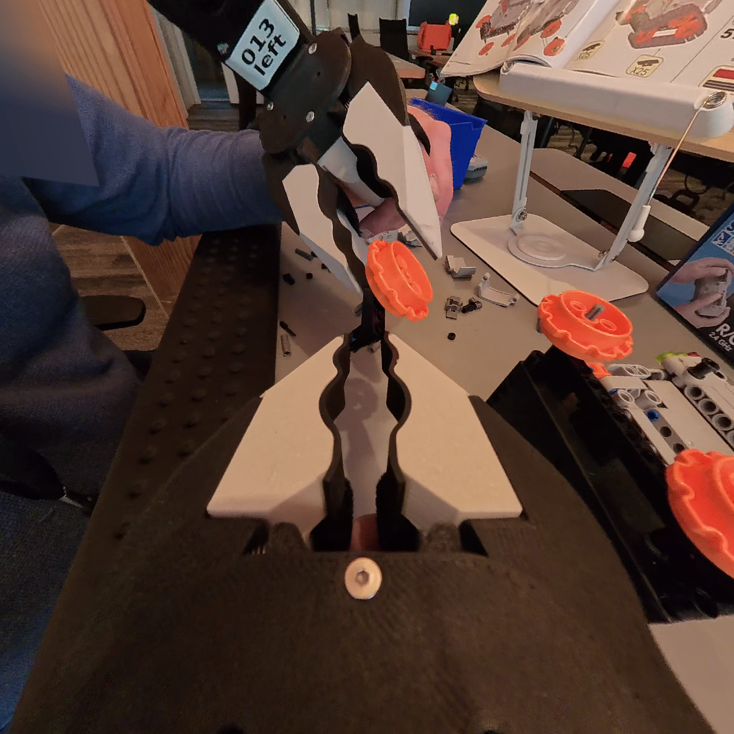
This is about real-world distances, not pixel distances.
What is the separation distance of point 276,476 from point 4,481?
0.210m

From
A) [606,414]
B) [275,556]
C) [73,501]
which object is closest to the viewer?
[275,556]

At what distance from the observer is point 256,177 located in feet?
0.999

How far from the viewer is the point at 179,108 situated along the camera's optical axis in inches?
24.94

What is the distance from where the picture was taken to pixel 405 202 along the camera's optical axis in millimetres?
145

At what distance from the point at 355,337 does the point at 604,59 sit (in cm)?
35.4

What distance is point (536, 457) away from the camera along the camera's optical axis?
75 mm

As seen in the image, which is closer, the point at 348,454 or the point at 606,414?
the point at 606,414

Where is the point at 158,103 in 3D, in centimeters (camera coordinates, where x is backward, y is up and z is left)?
(-56.3, 48.3, 38.1)

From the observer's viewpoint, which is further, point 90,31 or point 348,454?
point 90,31

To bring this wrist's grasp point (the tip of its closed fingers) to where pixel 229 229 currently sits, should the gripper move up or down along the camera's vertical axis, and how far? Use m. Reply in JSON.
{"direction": "up", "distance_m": 0.159}

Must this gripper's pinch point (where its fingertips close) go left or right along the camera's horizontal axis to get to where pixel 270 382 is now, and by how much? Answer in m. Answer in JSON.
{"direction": "left", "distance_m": 0.079}

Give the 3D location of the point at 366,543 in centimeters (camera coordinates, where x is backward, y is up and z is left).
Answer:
(-18.5, -10.6, 0.0)

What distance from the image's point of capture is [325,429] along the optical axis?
0.082m

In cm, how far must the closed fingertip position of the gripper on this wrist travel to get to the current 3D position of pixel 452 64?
45.5

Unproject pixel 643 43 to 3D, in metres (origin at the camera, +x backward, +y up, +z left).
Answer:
(-0.254, 0.267, -0.229)

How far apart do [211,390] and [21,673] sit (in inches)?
8.71

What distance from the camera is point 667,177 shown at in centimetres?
229.9

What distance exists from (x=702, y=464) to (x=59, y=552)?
328mm

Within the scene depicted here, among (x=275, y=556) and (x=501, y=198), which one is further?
(x=501, y=198)

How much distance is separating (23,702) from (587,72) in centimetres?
54.4

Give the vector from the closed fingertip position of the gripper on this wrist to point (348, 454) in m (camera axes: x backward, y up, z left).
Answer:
(-0.071, -0.078, 0.014)

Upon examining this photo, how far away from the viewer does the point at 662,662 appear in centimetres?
4.5

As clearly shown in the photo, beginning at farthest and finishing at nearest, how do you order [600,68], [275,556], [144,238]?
[144,238], [600,68], [275,556]

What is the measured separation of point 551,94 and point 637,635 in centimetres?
41.6

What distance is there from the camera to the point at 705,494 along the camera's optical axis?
0.085 m

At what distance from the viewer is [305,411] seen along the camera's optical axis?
89 mm
